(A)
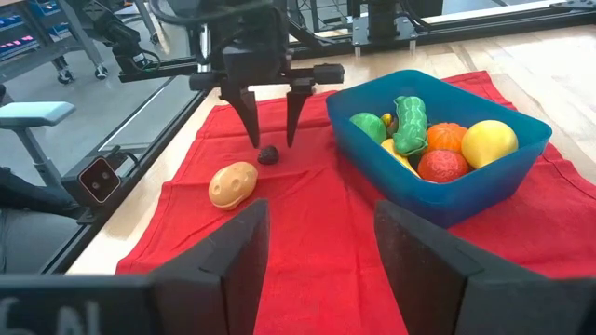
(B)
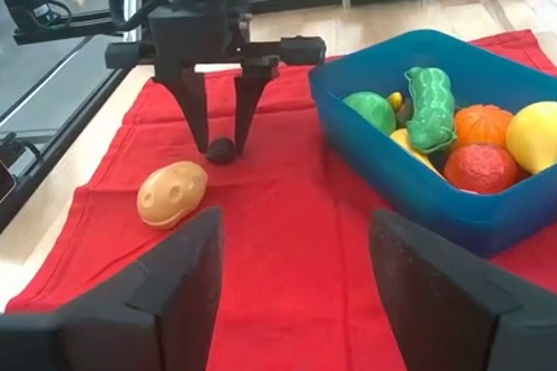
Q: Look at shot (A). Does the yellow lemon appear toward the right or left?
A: right
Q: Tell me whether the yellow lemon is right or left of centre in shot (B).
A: right
